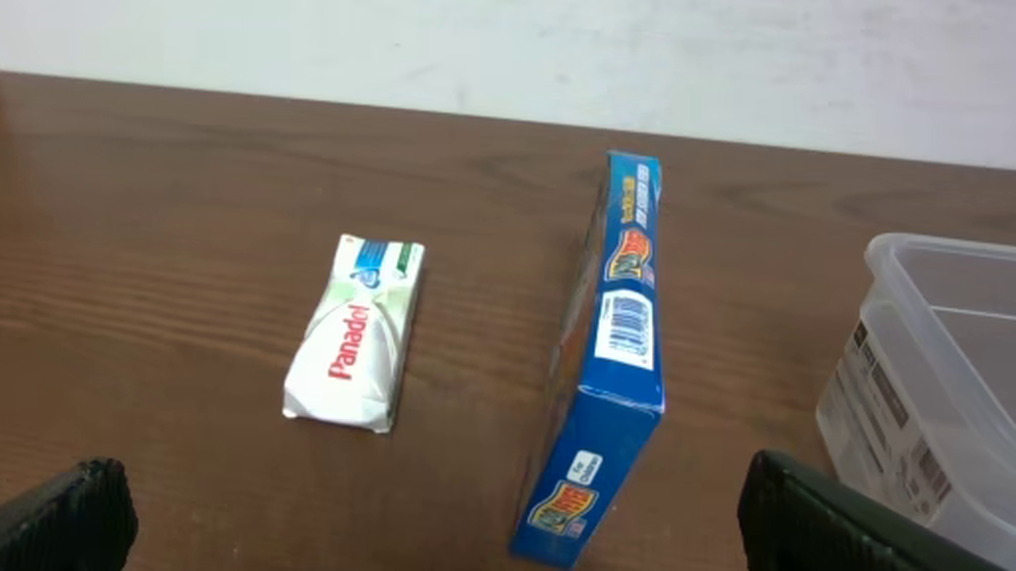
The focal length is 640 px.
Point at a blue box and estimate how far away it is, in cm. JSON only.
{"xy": [603, 394], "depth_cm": 19.1}
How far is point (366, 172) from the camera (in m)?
0.51
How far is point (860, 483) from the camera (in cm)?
26.8
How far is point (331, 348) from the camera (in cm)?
30.2
